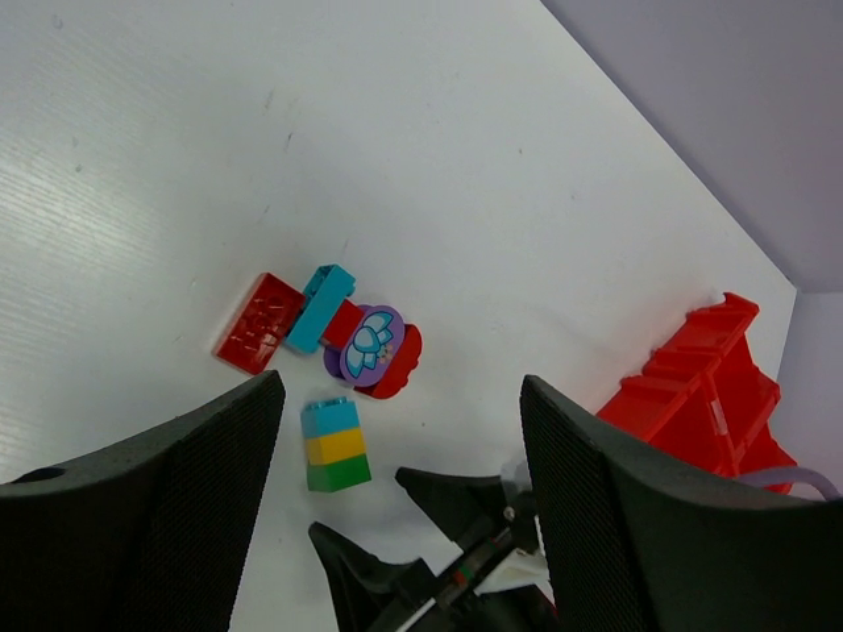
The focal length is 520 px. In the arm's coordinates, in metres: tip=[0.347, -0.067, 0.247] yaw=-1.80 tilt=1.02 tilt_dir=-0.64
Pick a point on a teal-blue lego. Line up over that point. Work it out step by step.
Teal-blue lego: at (329, 289)
Spot straight below the gripper: (226, 349)
Offset right in the image ≈ 0.065 m
Offset up in the image ≈ 0.043 m
Image right, in the arm's axes = (cos(yaw), sin(yaw)) = (cos(-1.80), sin(-1.80)) = (-0.227, -0.974)
Image up, in the arm's axes = (-sin(yaw), cos(yaw)) = (0.974, -0.227)
Move = offset right · image right + offset up · image up = 0.065 · (-0.227, -0.974) + 0.043 · (0.974, -0.227) = (0.027, -0.073) m
New position = tip + move = (0.347, -0.067) + (0.027, -0.073) = (0.374, -0.140) m
Length of the move = √(0.027² + (-0.073)²) = 0.078 m
Lined up before moving (within 0.02 m)? 0.078 ≥ 0.02, so no
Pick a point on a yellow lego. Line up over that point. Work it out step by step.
Yellow lego: at (337, 447)
Spot straight below the gripper: (226, 349)
Offset right in the image ≈ 0.072 m
Offset up in the image ≈ -0.066 m
Image right, in the arm's axes = (cos(yaw), sin(yaw)) = (cos(-1.80), sin(-1.80)) = (-0.227, -0.974)
Image up, in the arm's axes = (-sin(yaw), cos(yaw)) = (0.974, -0.227)
Move = offset right · image right + offset up · image up = 0.072 · (-0.227, -0.974) + (-0.066) · (0.974, -0.227) = (-0.081, -0.055) m
New position = tip + move = (0.347, -0.067) + (-0.081, -0.055) = (0.266, -0.122) m
Length of the move = √((-0.081)² + (-0.055)²) = 0.098 m
Lined up before moving (within 0.02 m)? 0.098 ≥ 0.02, so no
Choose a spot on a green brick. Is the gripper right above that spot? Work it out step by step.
Green brick: at (335, 477)
Spot straight below the gripper: (226, 349)
Offset right in the image ≈ 0.069 m
Offset up in the image ≈ -0.086 m
Image right, in the arm's axes = (cos(yaw), sin(yaw)) = (cos(-1.80), sin(-1.80)) = (-0.227, -0.974)
Image up, in the arm's axes = (-sin(yaw), cos(yaw)) = (0.974, -0.227)
Move = offset right · image right + offset up · image up = 0.069 · (-0.227, -0.974) + (-0.086) · (0.974, -0.227) = (-0.099, -0.048) m
New position = tip + move = (0.347, -0.067) + (-0.099, -0.048) = (0.248, -0.115) m
Length of the move = √((-0.099)² + (-0.048)²) = 0.110 m
Lined up (within 0.02 m)? 0.110 ≥ 0.02, so no
